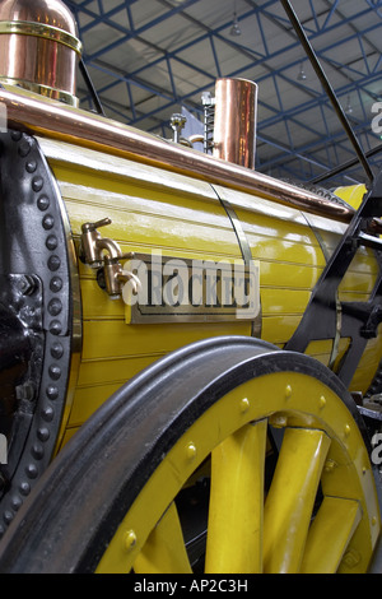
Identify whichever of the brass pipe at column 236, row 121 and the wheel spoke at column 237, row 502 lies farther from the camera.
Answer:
The brass pipe.
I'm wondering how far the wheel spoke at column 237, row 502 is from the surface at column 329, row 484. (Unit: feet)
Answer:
Roughly 1.5 feet.
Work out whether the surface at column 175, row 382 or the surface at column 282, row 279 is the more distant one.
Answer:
The surface at column 282, row 279.
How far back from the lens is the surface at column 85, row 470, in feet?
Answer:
Roughly 6.3 feet.
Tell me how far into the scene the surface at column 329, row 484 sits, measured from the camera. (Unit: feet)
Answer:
Roughly 8.3 feet.
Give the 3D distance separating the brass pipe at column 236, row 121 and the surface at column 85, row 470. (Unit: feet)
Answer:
Roughly 7.2 feet.
